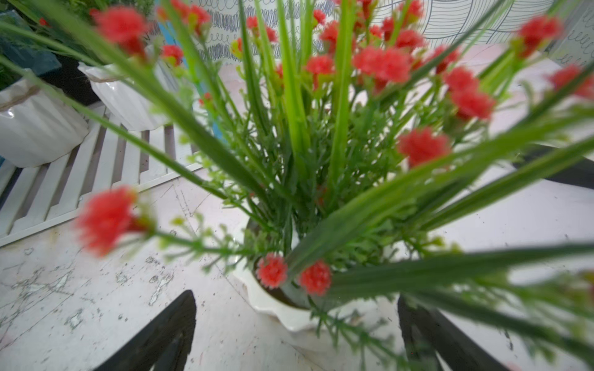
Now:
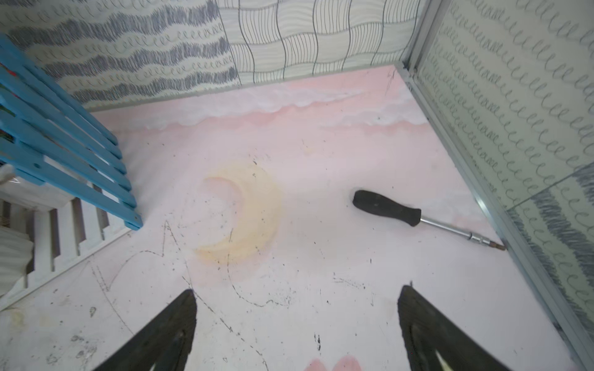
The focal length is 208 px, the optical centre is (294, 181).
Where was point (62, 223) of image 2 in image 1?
[154, 143]
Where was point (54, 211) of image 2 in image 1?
[146, 132]
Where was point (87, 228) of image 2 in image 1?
[178, 151]
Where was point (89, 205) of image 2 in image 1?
[181, 133]
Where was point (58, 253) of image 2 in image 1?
[146, 168]
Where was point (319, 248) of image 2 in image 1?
hidden
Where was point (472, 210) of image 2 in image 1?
out of view
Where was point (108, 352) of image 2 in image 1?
[187, 284]
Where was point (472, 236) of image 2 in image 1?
out of view
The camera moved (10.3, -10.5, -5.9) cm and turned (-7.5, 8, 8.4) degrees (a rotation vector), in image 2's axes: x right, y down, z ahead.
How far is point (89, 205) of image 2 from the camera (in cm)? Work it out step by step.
In image 1: (181, 133)
Lens distortion: small
Corrected for the turn = (181, 133) rotated by (7.5, -8, -8.4) degrees = (126, 119)
Parallax in y = 119 - 205 = -86 px
Pixels from centre = 119 - 181 = -62 px
Depth = (focal length * move down - pixels from centre * move ahead) / parallax = (208 * (-10.5) - (-62) * (-5.9)) / (-86) = (-2184 - 365.8) / (-86) = -2549.8 / (-86) = 29.6 cm
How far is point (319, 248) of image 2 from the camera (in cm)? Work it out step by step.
In image 1: hidden, so can't triangulate
Depth by eye: about 27.1 cm
